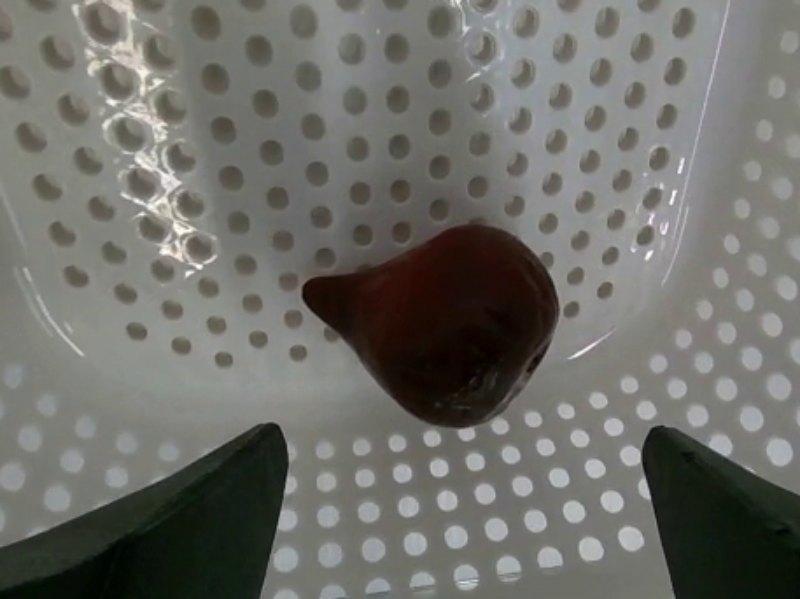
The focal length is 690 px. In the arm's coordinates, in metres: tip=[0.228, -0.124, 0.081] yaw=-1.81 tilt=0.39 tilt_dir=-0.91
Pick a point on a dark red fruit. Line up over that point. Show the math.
Dark red fruit: at (450, 323)
Spot straight below the gripper: (441, 368)
Offset right in the image ≈ 0.003 m
Offset up in the image ≈ 0.011 m
Image right, in the arm's axes = (cos(yaw), sin(yaw)) = (cos(-1.81), sin(-1.81)) = (-0.237, -0.972)
Image up, in the arm's axes = (-sin(yaw), cos(yaw)) = (0.972, -0.237)
Move = offset right × image right + offset up × image up = 0.003 × (-0.237, -0.972) + 0.011 × (0.972, -0.237) = (0.010, -0.006) m
Goal = tip + move = (0.228, -0.124) + (0.010, -0.006) = (0.238, -0.130) m
Length of the move = √(0.010² + (-0.006)²) = 0.012 m
Lined up to begin with (within 0.02 m)? 0.012 < 0.02, so yes
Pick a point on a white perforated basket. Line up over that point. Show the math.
White perforated basket: at (179, 126)
Spot straight below the gripper: (441, 368)
Offset right in the image ≈ -0.056 m
Offset up in the image ≈ 0.055 m
Image right, in the arm's axes = (cos(yaw), sin(yaw)) = (cos(-1.81), sin(-1.81)) = (-0.237, -0.972)
Image up, in the arm's axes = (-sin(yaw), cos(yaw)) = (0.972, -0.237)
Move = offset right × image right + offset up × image up = -0.056 × (-0.237, -0.972) + 0.055 × (0.972, -0.237) = (0.067, 0.041) m
Goal = tip + move = (0.228, -0.124) + (0.067, 0.041) = (0.295, -0.083) m
Length of the move = √(0.067² + 0.041²) = 0.079 m
Lined up to begin with (within 0.02 m)? 0.079 ≥ 0.02, so no
